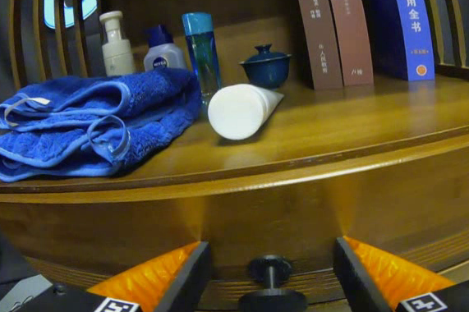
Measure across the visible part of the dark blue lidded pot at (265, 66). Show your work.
Physical size ≈ 6.4 cm
Edge pixels: (248, 57), (287, 78)
Size in pixels = sqrt((287 - 248)^2 + (78 - 57)^2) = 44 px
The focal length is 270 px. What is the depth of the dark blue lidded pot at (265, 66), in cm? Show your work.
Depth = focal length * physical size / size in pixels = 270 * 6.4 / 44 = 39.3 cm
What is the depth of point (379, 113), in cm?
19.0
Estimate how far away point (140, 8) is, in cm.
41.1
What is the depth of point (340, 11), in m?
0.286
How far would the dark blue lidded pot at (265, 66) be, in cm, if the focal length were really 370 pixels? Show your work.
Depth = focal length * physical size / size in pixels = 370 * 6.4 / 44 = 53.8 cm
